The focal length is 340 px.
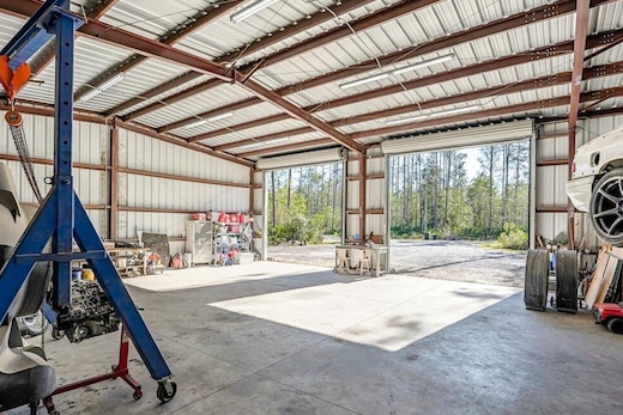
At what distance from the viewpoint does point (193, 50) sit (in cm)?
671

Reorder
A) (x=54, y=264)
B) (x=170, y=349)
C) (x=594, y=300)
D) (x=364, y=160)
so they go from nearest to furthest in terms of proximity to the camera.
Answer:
(x=54, y=264), (x=170, y=349), (x=594, y=300), (x=364, y=160)

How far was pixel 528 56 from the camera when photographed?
663 cm

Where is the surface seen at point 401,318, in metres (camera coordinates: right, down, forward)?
(1.49, 1.86, 5.72)

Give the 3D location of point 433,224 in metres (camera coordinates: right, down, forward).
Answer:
(12.55, 1.83, 36.42)

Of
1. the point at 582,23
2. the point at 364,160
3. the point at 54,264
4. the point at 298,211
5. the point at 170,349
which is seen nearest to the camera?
the point at 54,264

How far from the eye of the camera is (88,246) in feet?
7.95

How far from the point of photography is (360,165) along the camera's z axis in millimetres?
12454

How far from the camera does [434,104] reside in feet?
29.1

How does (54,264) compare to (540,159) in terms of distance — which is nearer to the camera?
(54,264)

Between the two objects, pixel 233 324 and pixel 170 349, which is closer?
pixel 170 349

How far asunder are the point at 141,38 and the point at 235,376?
582 cm

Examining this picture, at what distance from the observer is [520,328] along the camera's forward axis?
5.40 meters

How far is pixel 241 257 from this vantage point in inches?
542

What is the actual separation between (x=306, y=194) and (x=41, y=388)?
129ft

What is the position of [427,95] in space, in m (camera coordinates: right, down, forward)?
(2.77, -2.71, 8.58)

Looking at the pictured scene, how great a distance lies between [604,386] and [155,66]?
8.89m

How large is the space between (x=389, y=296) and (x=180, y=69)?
6910 millimetres

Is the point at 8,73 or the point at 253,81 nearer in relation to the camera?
the point at 8,73

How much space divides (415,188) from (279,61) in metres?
34.4

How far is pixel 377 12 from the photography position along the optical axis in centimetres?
556

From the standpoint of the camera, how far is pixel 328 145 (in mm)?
13266

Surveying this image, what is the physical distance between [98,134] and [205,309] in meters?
7.78
